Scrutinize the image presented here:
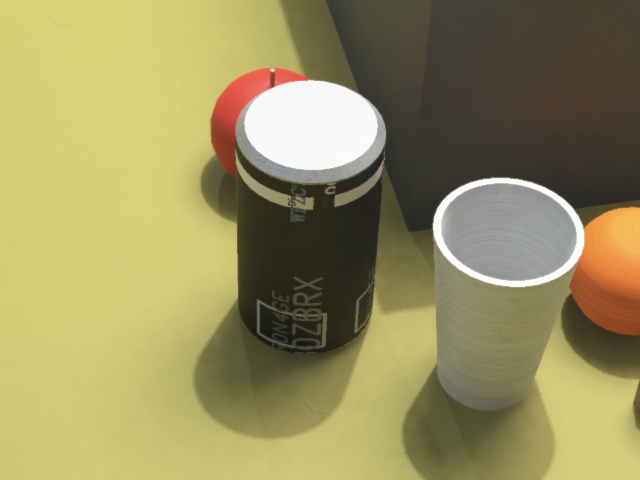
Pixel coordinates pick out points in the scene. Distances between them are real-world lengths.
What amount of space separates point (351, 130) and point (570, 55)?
5.10 inches

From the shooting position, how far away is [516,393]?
718 mm

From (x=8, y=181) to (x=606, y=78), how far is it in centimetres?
31.5

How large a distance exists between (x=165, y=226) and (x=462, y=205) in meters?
0.18

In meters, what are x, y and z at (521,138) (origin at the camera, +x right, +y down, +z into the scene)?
(0.100, -0.050, 0.772)

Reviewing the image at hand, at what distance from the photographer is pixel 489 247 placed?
28.12 inches

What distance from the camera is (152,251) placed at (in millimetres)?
789

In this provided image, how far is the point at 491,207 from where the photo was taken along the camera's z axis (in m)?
0.70

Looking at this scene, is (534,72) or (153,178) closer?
(534,72)

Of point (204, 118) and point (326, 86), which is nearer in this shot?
point (326, 86)

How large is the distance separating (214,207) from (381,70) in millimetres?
113

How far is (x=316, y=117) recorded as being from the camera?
0.68 m

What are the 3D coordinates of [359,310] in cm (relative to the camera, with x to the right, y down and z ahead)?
(1.9, 3.3, 73.4)

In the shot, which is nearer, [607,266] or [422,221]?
[607,266]

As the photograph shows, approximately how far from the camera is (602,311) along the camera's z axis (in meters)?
0.73

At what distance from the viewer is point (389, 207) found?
0.81 m

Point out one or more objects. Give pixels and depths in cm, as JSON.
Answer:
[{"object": "can", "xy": [308, 215], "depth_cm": 67.1}]

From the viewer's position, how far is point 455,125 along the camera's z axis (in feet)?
2.48
